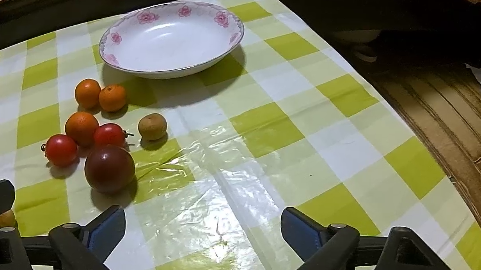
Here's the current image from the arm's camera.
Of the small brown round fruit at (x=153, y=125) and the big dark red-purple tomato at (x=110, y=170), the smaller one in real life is the small brown round fruit.
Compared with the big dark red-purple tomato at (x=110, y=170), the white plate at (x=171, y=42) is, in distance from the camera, farther.
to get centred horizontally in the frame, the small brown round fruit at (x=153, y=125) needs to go right.
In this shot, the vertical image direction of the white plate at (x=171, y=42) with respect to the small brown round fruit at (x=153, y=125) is up.
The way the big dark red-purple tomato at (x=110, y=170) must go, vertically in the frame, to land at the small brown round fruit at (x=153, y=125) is up.
